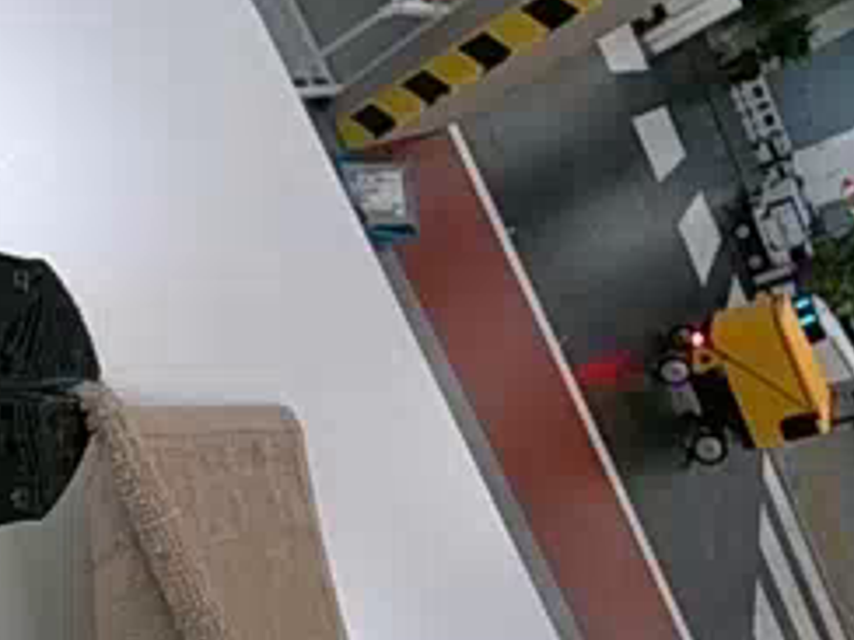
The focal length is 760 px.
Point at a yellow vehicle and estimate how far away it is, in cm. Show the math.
Position in the image: (740, 358)
Endpoints: (718, 316), (770, 446)
Size in pixels = sqrt((770 - 718)**2 + (446 - 316)**2) = 140 px
Physical size ~ 75.7 cm
Depth = focal length * physical size / size in pixels = 760 * 75.7 / 140 = 410.9 cm
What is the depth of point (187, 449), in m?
0.372
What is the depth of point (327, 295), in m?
0.535
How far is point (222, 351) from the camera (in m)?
0.441
